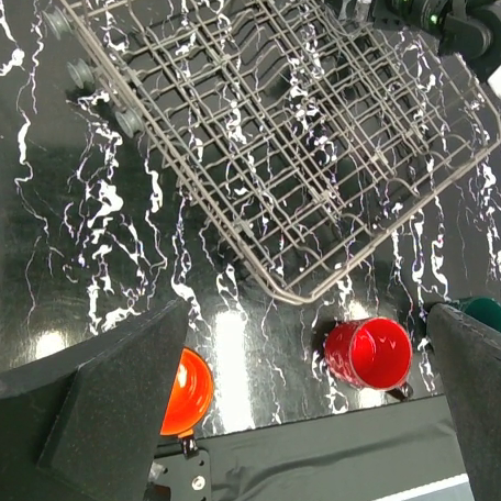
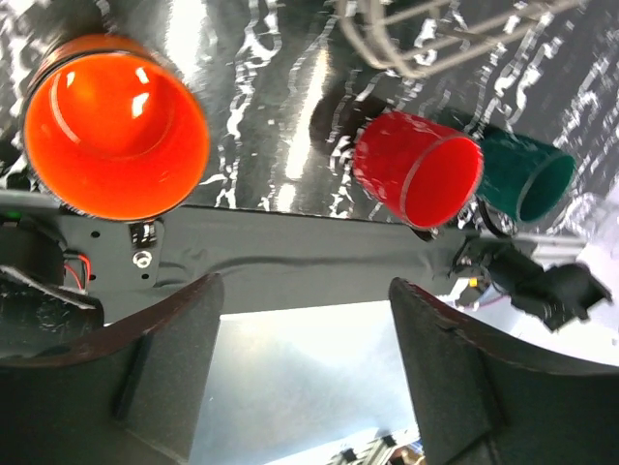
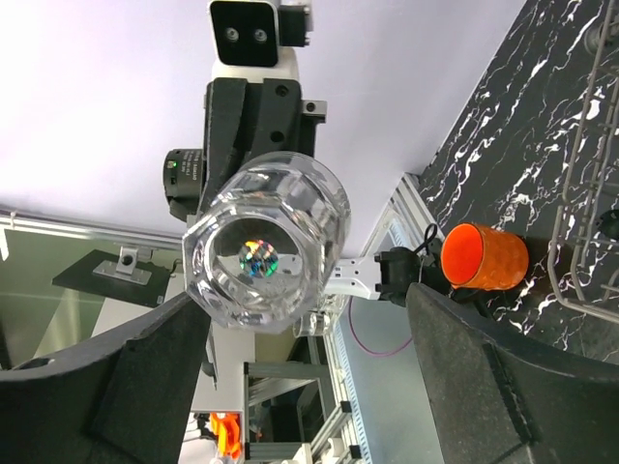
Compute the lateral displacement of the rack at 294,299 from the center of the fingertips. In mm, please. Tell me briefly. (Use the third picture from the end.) 20 mm left or so.
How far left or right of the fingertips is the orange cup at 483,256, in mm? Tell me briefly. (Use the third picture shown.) 223 mm right, more or less.
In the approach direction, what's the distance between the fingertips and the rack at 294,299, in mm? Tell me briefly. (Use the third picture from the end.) 193 mm more.
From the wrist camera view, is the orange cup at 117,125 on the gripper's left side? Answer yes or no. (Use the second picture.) yes
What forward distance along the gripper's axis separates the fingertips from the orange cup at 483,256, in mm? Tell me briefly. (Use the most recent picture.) About 212 mm along the axis.
